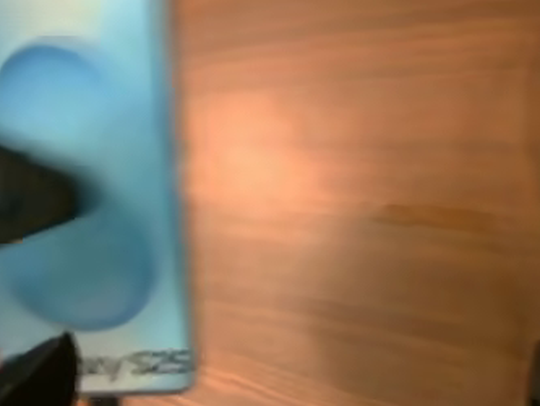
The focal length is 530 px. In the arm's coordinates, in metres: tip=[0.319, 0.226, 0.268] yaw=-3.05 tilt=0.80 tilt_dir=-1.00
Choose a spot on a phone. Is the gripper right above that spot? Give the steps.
Phone: pixel (42, 15)
Where the gripper would land: (493, 327)
Offset right in the picture ≈ -0.082 m
Offset up in the picture ≈ 0.091 m
Picture right, in the arm's axes = (cos(yaw), sin(yaw)) = (cos(-3.05), sin(-3.05)) = (-0.996, -0.091)
Picture up, in the arm's axes = (-sin(yaw), cos(yaw)) = (0.091, -0.996)
Move = offset right × picture right + offset up × picture up = -0.082 × (-0.996, -0.091) + 0.091 × (0.091, -0.996) = (0.090, -0.083) m
New position = tip + move = (0.319, 0.226) + (0.090, -0.083) = (0.409, 0.143) m
Length of the move = √(0.090² + (-0.083)²) = 0.122 m
Lined up (within 0.02 m)? 0.122 ≥ 0.02, so no
